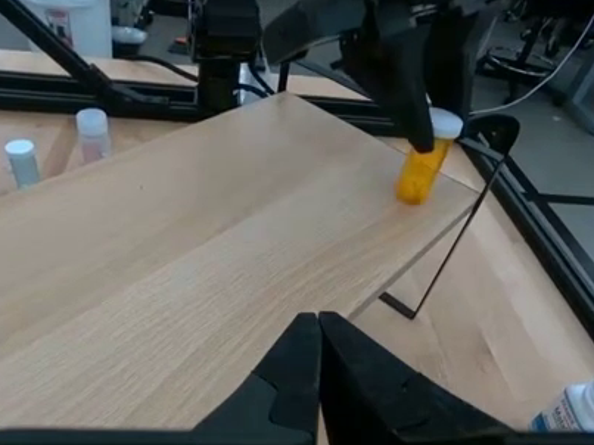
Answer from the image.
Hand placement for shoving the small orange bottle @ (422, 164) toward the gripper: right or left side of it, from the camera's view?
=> right
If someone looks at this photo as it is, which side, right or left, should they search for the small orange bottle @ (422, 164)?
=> right
